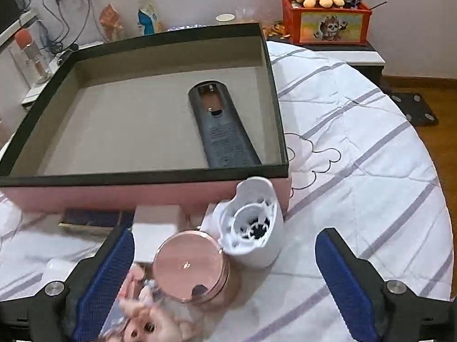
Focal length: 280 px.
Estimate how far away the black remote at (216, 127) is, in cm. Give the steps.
Physical size: about 4.2 cm
Edges: (200, 133), (240, 120)
Size in pixels = sqrt((240 - 200)^2 + (133 - 120)^2) = 42 px
Distance from the camera = focal length * physical size / size in pixels = 280 * 4.2 / 42 = 28.0 cm
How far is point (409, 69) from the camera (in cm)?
127.4
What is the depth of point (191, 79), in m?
0.35
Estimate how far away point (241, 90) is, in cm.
32.6
